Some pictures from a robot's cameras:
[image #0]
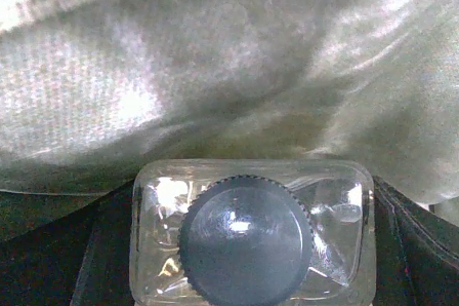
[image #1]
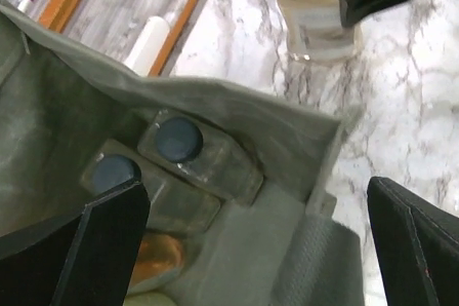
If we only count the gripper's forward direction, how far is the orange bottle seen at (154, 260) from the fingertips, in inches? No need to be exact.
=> 3
